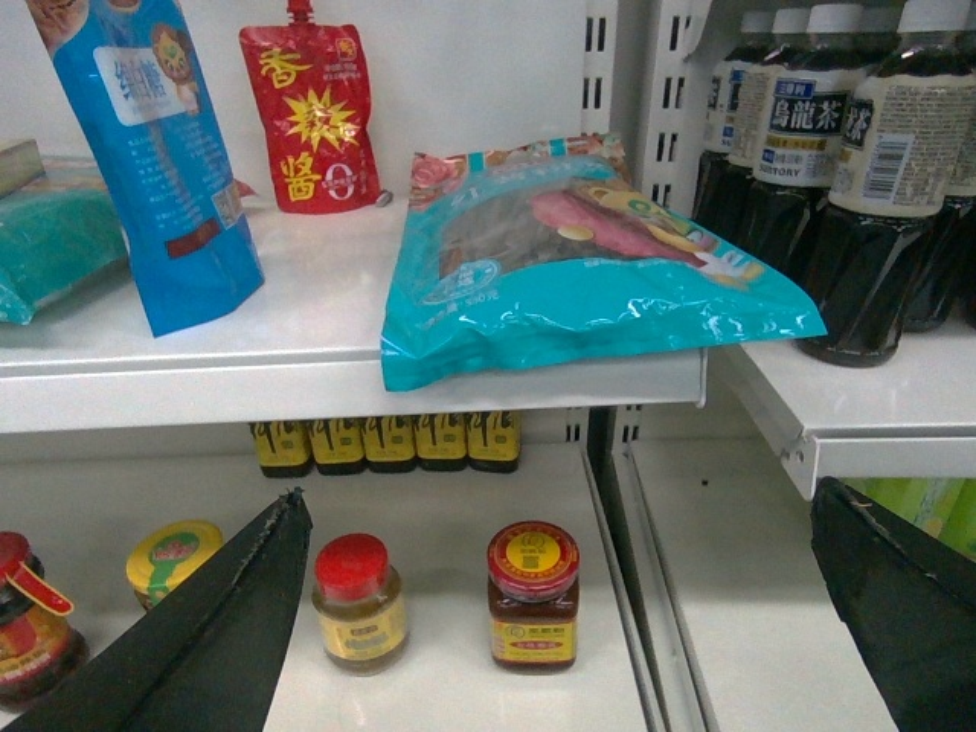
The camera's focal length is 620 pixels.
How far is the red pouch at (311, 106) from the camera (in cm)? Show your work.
Actual size ≈ 9.2 cm
Edge pixels: (262, 118), (369, 94)
Size in pixels = √((369 - 262)² + (118 - 94)²) = 110 px
Depth = focal length × actual size / size in pixels = 620 × 9.2 / 110 = 51.9 cm
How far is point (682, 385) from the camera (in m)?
0.302
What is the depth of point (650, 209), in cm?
40.1
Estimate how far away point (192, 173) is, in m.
0.335
